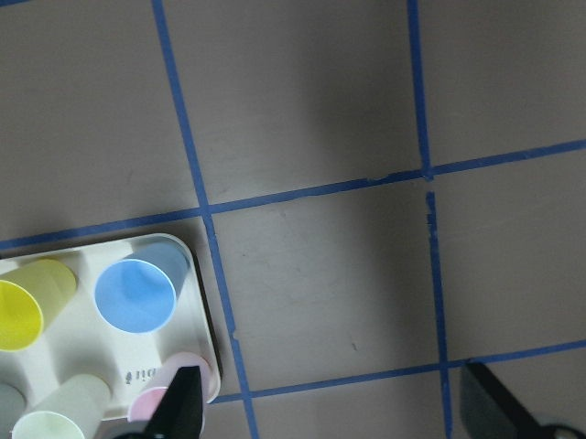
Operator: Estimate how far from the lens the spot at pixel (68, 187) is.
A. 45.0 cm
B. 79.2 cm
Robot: A. 45.0 cm
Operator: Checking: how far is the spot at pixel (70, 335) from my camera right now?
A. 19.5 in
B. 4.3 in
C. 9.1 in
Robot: A. 19.5 in
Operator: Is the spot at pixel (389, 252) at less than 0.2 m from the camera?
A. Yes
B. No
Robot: B. No
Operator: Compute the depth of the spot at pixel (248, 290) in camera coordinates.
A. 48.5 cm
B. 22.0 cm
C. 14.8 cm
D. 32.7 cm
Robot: A. 48.5 cm
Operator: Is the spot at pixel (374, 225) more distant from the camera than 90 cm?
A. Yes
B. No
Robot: B. No
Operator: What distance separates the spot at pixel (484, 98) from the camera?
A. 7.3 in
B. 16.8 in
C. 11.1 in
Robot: B. 16.8 in
